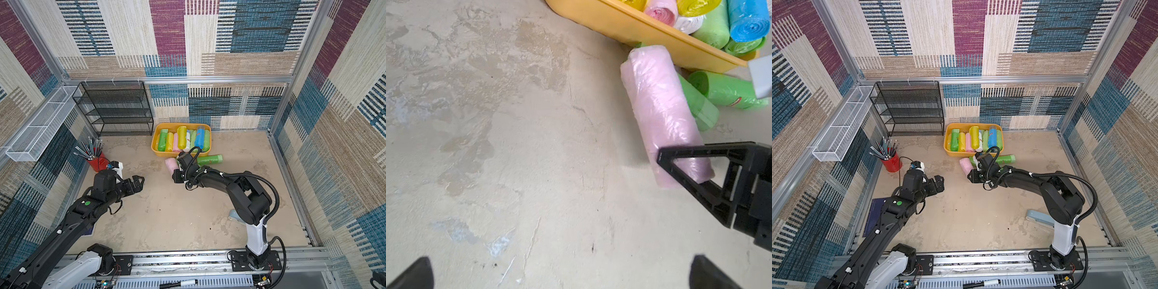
Query: How far must the end effector travel sideways and vertically to aim directly at the storage box at column 590, row 8?
(A) right by 3.2 cm, down by 5.7 cm
(B) left by 3.2 cm, down by 5.7 cm
(C) left by 3.2 cm, up by 5.7 cm
(D) right by 3.2 cm, up by 5.7 cm
Result: (D)
Query: What is the depth value of the storage box at column 590, row 8?
(A) 7.2 cm
(B) 30.5 cm
(C) 14.8 cm
Result: (B)
